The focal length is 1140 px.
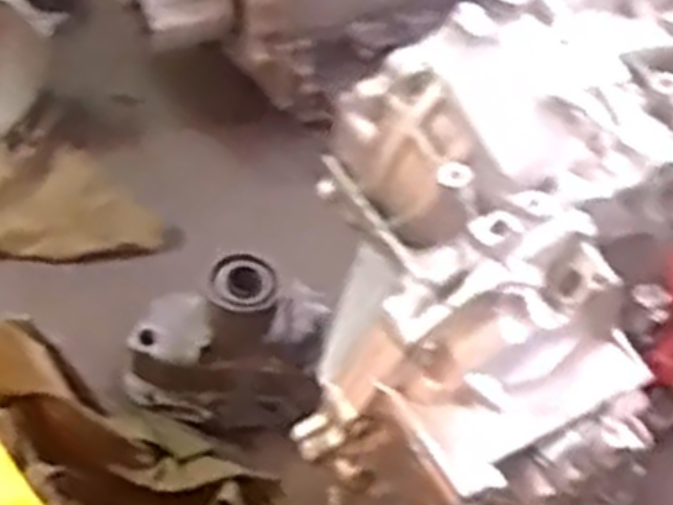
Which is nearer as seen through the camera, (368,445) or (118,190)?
(368,445)

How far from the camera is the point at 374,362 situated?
724 mm

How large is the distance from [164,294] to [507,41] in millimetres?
481

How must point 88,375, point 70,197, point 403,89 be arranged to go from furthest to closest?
point 70,197, point 88,375, point 403,89

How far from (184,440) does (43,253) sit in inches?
10.74

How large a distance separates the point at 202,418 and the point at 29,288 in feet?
0.763

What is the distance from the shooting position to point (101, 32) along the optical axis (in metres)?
1.324

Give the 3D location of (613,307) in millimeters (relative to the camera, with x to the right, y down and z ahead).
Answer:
(172, 34, 715)

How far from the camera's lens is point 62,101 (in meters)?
1.272

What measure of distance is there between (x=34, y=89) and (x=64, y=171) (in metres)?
0.128

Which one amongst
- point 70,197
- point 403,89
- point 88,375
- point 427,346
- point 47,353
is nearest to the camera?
point 427,346

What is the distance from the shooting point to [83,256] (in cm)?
115.1

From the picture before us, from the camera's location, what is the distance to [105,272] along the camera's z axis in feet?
3.750

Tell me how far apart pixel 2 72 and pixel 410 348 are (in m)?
0.760

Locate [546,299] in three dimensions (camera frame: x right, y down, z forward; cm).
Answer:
(12.9, 2.9, 70.6)

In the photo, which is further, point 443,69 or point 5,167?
point 5,167

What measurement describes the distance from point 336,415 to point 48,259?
0.510 metres

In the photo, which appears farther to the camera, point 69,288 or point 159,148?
point 159,148

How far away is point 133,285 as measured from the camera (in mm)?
1123

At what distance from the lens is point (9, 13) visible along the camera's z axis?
4.178 feet

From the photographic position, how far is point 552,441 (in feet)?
2.339

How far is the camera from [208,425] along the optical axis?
1024 millimetres

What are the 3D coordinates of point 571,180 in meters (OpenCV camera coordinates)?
(0.150, -0.046, 0.736)
